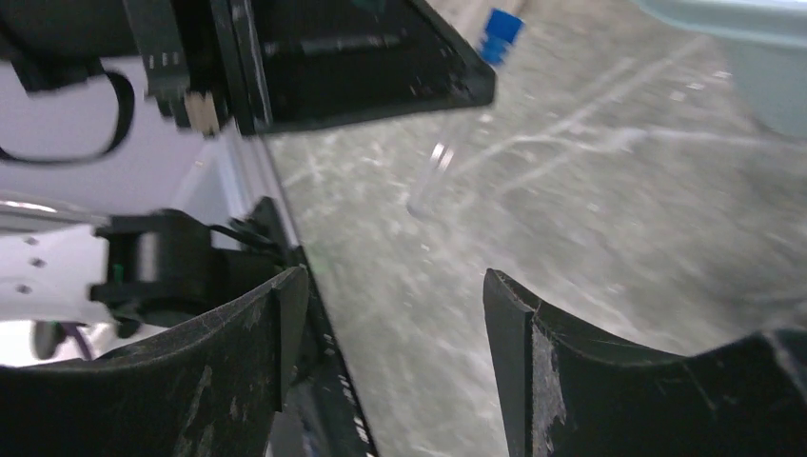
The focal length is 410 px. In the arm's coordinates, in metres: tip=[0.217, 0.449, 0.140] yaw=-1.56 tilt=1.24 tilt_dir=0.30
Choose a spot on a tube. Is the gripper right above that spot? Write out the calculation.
Tube: pixel (445, 157)
Spot straight below the gripper: (541, 302)
Error right in the image: about -0.063 m
Error up in the image: about 0.111 m
Image right, in the arm's axes = (cos(yaw), sin(yaw)) = (cos(-1.56), sin(-1.56)) = (0.011, -1.000)
Image up, in the arm's axes = (-sin(yaw), cos(yaw)) = (1.000, 0.011)
Move = error right * image right + error up * image up = -0.063 * (0.011, -1.000) + 0.111 * (1.000, 0.011) = (0.110, 0.064) m
New position = tip + move = (0.217, 0.449) + (0.110, 0.064) = (0.327, 0.513) m
Distance to move = sqrt(0.110^2 + 0.064^2) = 0.127 m
Lined up (within 0.02 m)? 0.127 >= 0.02, so no
